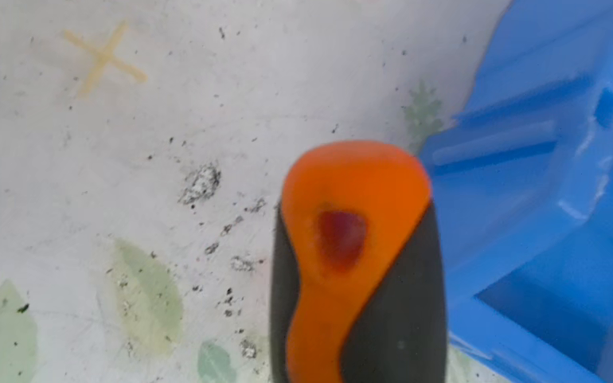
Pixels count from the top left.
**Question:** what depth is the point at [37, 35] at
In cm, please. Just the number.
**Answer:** 21.3

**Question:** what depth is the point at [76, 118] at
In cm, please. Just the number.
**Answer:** 21.5

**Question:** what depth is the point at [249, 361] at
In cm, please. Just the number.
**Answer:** 22.7

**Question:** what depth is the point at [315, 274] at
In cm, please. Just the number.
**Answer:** 7.0

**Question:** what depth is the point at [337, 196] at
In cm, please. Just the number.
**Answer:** 7.0

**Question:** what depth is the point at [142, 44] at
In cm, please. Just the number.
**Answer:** 22.2

